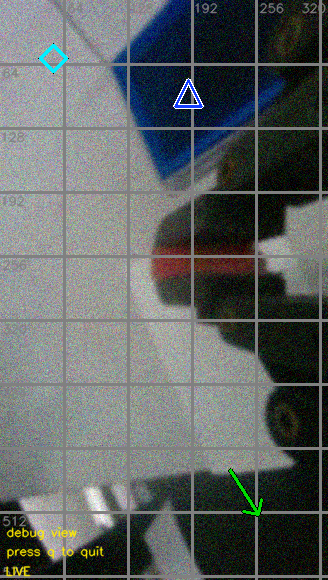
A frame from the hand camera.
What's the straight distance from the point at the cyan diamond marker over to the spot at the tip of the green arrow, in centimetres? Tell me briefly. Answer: Best guess: 35.0 cm.
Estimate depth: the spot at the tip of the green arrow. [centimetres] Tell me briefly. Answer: About 18.1 cm from the camera.
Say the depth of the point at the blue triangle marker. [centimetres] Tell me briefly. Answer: 16.3 cm, roughly.
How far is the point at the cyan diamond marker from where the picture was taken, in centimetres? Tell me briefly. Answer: 22.7 cm or so.
